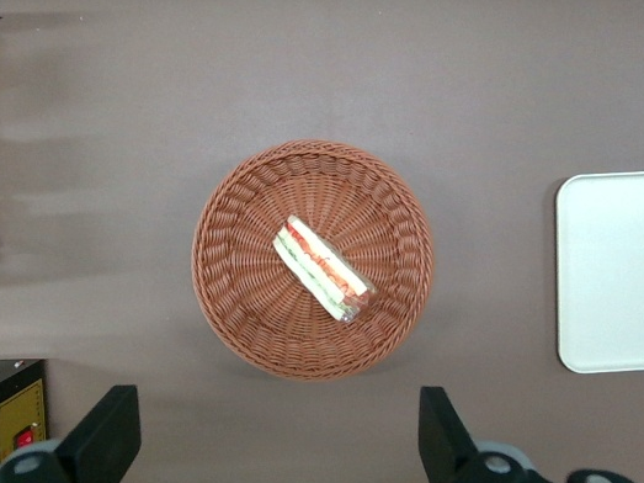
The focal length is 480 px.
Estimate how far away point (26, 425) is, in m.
0.593
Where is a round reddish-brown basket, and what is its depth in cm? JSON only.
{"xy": [249, 308], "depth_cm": 62.7}
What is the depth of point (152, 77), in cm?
61.6
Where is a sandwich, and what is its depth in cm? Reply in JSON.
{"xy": [322, 269], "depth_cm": 54.3}
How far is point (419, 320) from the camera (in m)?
0.638
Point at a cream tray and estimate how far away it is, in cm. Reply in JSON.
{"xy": [635, 271], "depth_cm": 63.1}
